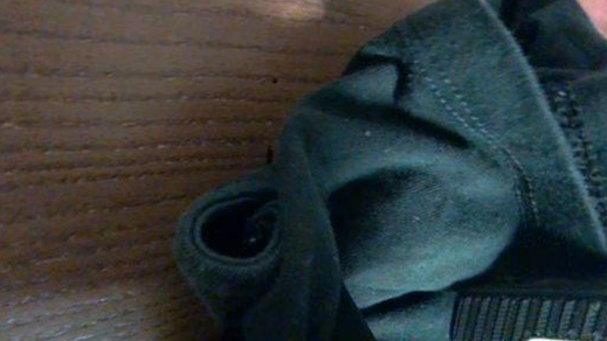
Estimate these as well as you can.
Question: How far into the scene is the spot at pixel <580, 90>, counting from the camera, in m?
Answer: The camera sees the spot at pixel <580, 90> at a depth of 0.081 m.

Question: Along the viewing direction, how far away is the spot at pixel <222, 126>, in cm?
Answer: In this image, the depth of the spot at pixel <222, 126> is roughly 8.1 cm.

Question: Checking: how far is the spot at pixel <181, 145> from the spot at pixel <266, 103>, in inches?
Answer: The real-world distance between the spot at pixel <181, 145> and the spot at pixel <266, 103> is approximately 0.9 in.

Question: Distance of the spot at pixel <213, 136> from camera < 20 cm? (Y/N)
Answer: Y

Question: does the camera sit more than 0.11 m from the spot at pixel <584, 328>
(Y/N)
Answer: N

